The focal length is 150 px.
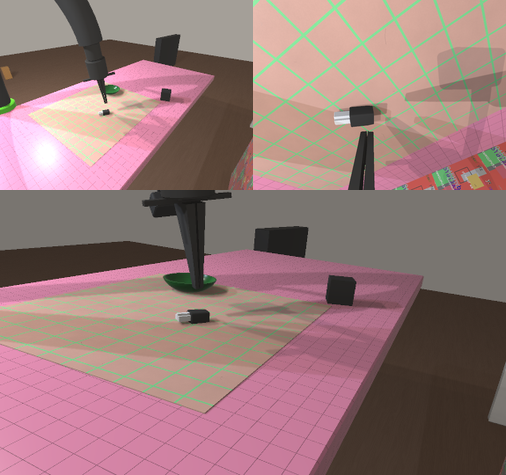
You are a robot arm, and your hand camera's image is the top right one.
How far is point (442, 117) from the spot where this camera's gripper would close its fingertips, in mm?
109

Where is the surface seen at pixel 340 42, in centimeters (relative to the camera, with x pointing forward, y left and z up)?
(11.7, 2.9, 4.0)

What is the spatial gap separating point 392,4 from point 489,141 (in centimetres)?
25.8

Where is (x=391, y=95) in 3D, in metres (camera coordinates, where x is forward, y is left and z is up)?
(0.156, -0.012, 0.000)

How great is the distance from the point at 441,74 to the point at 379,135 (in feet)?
0.334

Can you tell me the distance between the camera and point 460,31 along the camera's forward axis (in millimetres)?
126

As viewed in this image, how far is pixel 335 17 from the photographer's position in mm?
106

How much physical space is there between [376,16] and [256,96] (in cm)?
12.1

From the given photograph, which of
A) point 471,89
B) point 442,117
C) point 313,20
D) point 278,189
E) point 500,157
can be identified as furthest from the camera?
point 500,157

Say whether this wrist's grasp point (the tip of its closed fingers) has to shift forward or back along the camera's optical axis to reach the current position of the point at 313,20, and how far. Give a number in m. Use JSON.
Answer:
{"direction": "back", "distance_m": 0.021}

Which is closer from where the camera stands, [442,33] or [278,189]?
[442,33]

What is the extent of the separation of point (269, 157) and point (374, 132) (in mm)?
130

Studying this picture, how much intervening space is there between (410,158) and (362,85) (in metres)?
0.158

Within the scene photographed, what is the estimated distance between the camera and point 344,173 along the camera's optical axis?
238 millimetres

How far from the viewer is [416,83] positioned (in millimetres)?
152

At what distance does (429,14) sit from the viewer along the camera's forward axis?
11.4 cm

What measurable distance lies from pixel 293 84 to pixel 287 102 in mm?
22

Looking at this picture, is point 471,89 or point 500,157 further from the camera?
point 500,157

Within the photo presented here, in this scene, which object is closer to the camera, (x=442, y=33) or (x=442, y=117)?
(x=442, y=33)

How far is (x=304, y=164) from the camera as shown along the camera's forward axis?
206 millimetres

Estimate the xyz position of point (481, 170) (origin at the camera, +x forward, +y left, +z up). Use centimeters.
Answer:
(48.9, -32.2, -23.8)

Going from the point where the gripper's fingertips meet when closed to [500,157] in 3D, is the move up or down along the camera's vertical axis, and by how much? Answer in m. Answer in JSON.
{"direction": "down", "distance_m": 0.162}

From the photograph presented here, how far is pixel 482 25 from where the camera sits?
0.126 meters

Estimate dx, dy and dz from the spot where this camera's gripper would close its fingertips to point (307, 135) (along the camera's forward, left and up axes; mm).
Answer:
(47, 71, -14)

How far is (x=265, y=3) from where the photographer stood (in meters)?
0.096

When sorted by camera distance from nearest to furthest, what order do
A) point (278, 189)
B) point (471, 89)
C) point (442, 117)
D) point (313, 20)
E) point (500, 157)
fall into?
point (313, 20) < point (471, 89) < point (442, 117) < point (278, 189) < point (500, 157)

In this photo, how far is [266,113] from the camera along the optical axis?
146mm
